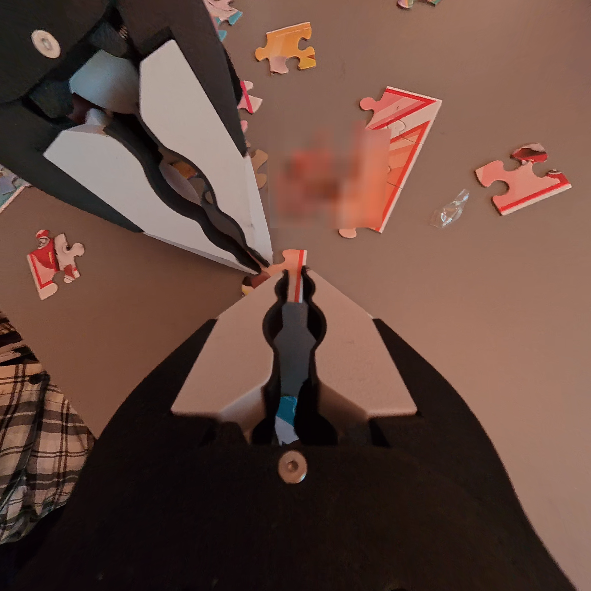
What is the distance between the camera and the surface at 69,245? No need to be exact. Answer in a sentence.
It's 0.18 m away.

Depth difference? the surface at 537,312 vs. the surface at 48,131. No need to be exact. Answer in a sentence.
The surface at 537,312 is farther by 0.05 m.

Less than 0.093 m from the camera: is that where the surface at 281,57 is? Reply YES or NO.
NO

Depth ordering question: the surface at 106,247 in front of the surface at 31,542 relative to the camera? Reply YES or NO.
YES

So how far away from us is the surface at 564,567 in this picture? No need to be exact. Answer in a sentence.
I'd estimate 0.12 m.

The surface at 564,567 and the surface at 537,312: distance? No need to be exact. Tell me briefly.
approx 0.12 m

how far apart the surface at 106,247 and the surface at 31,542
No need to be exact. Tell me briefly.
0.47 m

